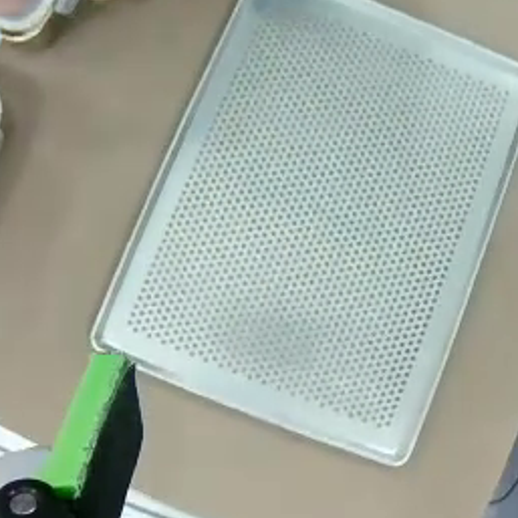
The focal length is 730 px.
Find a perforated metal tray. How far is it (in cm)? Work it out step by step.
Position in the image: (335, 208)
Endpoints: (243, 411), (402, 12)
Apparent size = √((402 − 243)² + (411 − 12)²) = 430 px
Actual size ≈ 40.9 cm
Depth = focal length × actual size ÷ apparent size = 730 × 40.9 ÷ 430 = 69.4 cm
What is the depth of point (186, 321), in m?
0.64
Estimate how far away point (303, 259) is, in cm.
66.1
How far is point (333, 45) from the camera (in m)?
0.70
